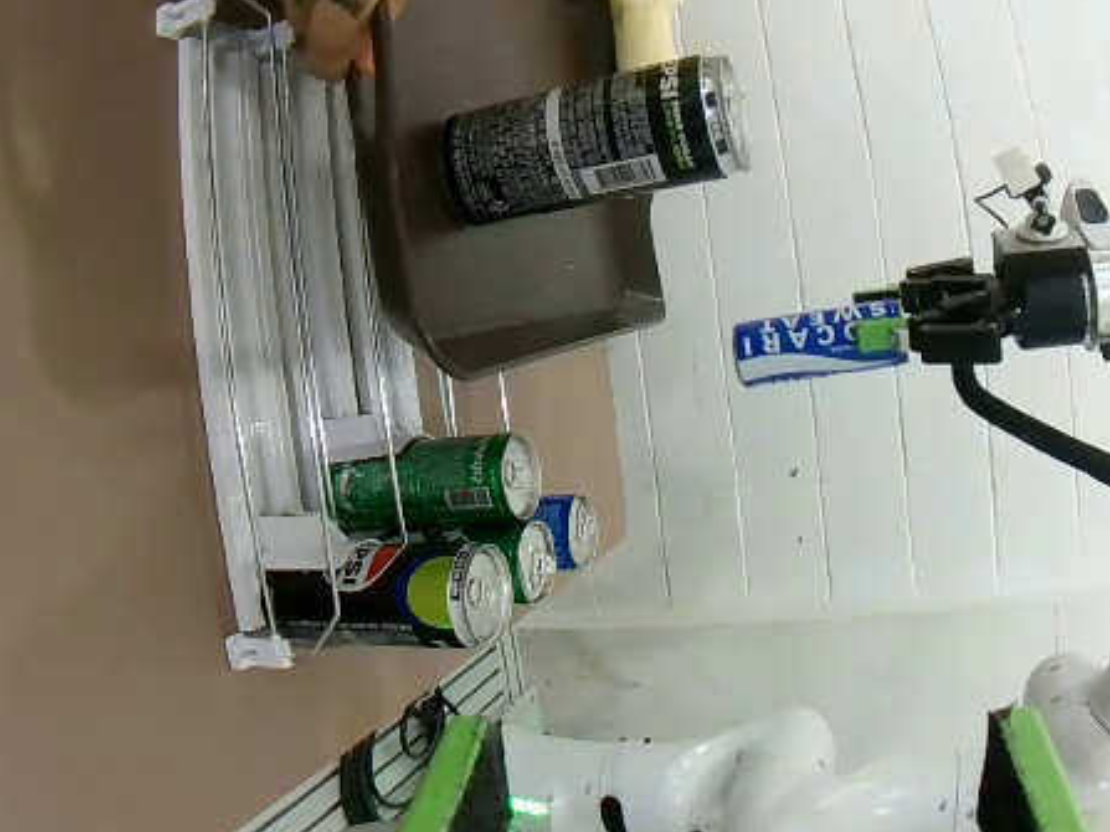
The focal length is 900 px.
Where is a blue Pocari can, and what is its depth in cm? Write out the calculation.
Position in the image: (815, 343)
Opposite edges: (736, 354), (903, 330)
Apparent size = sqrt((903 - 736)^2 + (354 - 330)^2) = 169 px
Actual size: about 12.7 cm
Depth = focal length * actual size / apparent size = 900 * 12.7 / 169 = 67.6 cm
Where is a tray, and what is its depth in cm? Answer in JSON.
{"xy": [505, 16], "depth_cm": 51.2}
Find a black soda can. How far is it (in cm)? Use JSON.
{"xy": [649, 127], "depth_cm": 40.7}
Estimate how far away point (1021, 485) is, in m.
1.193
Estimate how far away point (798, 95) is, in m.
1.153
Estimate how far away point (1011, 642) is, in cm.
122.8
